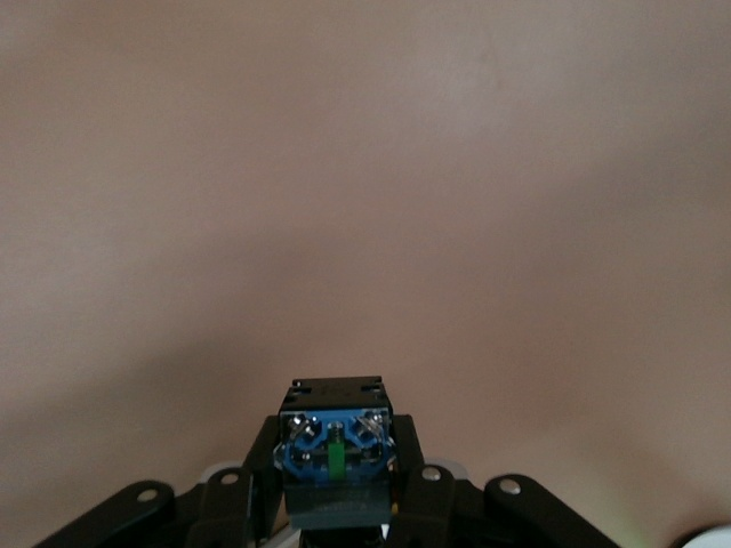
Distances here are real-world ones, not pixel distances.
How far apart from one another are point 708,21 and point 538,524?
537 millimetres

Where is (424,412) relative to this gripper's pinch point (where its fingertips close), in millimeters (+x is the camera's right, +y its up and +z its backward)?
(76, -101, -354)

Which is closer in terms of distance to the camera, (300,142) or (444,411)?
(300,142)

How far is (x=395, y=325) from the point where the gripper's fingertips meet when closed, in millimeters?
329

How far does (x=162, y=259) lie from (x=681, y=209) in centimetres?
55.6

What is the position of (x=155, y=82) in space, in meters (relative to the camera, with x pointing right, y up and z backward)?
(-0.203, 0.185, -0.419)

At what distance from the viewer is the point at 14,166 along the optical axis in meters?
0.430

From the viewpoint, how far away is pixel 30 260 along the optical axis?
453 mm

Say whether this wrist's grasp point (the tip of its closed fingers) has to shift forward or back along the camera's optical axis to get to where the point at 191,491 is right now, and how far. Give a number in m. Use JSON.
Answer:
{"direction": "back", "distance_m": 0.037}

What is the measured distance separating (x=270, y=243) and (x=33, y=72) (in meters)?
0.268

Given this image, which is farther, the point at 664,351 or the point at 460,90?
the point at 664,351

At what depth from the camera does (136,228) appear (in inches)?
17.74

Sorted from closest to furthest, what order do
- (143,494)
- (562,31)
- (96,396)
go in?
(143,494)
(562,31)
(96,396)

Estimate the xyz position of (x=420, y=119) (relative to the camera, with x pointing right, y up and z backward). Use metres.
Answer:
(0.052, 0.156, -0.438)

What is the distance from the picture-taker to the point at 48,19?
401mm

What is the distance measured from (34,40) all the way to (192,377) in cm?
36.0

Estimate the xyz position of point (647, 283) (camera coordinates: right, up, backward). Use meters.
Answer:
(0.313, -0.009, -0.492)

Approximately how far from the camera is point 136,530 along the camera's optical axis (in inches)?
3.86

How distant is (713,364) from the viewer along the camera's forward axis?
1.709ft

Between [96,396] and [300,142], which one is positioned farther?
[96,396]

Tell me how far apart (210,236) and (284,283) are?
9.0 centimetres

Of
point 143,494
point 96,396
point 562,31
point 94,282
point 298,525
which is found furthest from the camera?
point 96,396

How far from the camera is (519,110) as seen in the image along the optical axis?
44.1 cm

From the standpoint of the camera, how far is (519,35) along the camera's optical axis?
0.423 m

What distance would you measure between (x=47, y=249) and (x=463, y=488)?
49.5cm

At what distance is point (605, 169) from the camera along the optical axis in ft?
1.506

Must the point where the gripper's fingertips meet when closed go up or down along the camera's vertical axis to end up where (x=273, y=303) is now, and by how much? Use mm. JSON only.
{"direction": "up", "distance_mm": 30}
